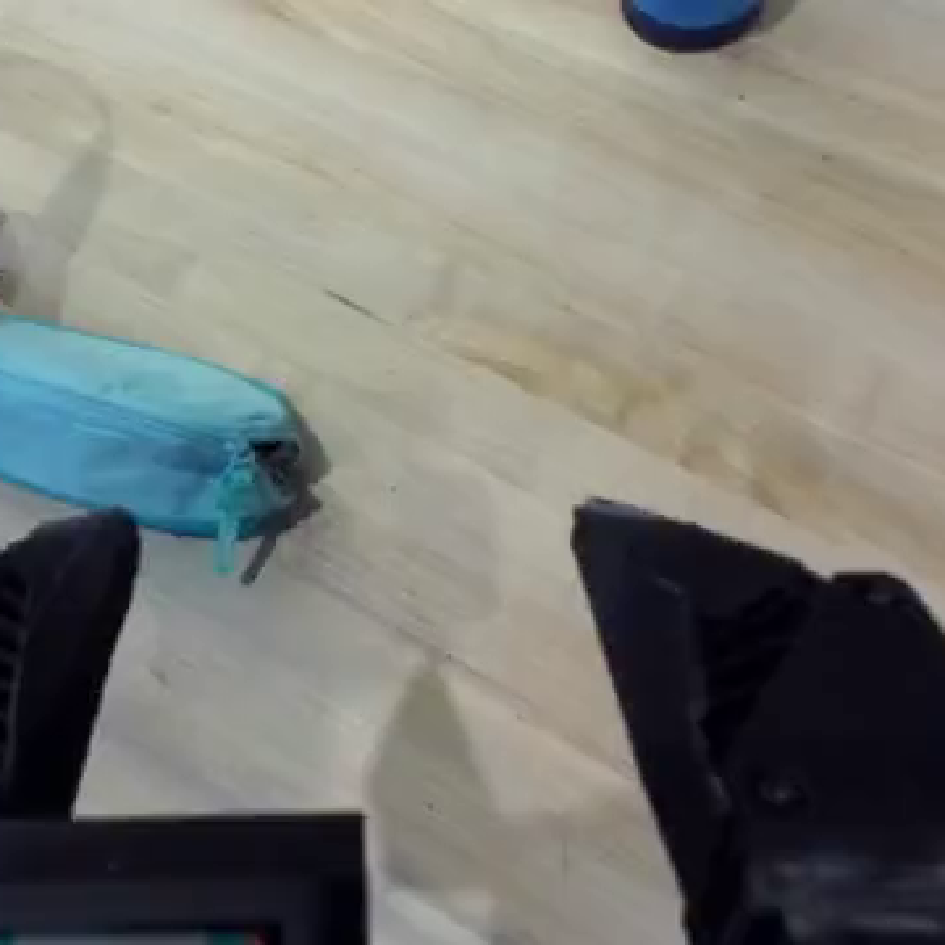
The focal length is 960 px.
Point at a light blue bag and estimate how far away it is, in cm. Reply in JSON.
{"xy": [108, 421], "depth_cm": 41.1}
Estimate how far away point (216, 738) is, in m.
0.45
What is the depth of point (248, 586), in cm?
47.0
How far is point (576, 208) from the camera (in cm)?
49.6
